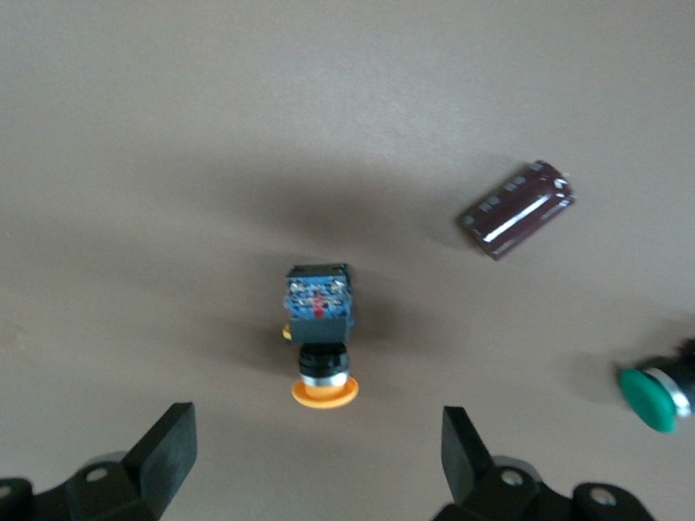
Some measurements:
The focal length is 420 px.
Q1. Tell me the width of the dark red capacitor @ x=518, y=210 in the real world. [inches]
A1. 1.2 inches

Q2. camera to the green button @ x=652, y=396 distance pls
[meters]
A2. 0.239 meters

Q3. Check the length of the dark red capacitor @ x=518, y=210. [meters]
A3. 0.054 meters

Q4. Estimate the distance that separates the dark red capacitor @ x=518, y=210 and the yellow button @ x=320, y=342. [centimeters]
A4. 12.6 centimeters

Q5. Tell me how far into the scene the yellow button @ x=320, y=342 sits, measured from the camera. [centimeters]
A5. 23.3 centimeters

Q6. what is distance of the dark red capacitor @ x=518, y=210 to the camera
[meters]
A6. 0.215 meters

